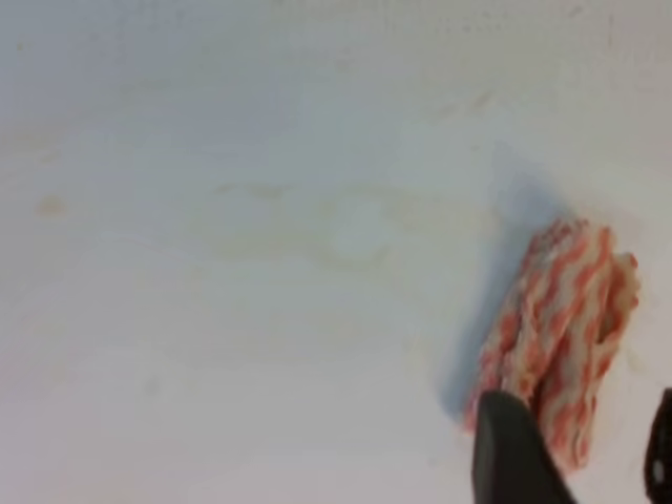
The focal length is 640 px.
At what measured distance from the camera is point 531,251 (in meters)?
0.319

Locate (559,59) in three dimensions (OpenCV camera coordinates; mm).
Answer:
(129, -117, 355)

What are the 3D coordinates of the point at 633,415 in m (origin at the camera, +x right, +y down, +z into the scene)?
(0.145, 0.068, 0.303)

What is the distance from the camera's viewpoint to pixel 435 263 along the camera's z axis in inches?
13.10

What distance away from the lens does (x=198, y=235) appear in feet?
1.152

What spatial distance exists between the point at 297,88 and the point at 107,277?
0.151 metres

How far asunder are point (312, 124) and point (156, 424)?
0.183 meters

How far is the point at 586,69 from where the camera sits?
1.154 feet

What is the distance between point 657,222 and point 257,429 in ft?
0.745

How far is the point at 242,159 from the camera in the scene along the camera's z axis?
361 millimetres

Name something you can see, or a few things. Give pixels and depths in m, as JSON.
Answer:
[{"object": "rag", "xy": [562, 336], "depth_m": 0.302}]

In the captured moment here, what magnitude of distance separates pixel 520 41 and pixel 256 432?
257mm

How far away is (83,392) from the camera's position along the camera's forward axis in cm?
33.2

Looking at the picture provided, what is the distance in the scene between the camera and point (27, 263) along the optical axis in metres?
0.354

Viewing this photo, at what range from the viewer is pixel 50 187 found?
14.47 inches
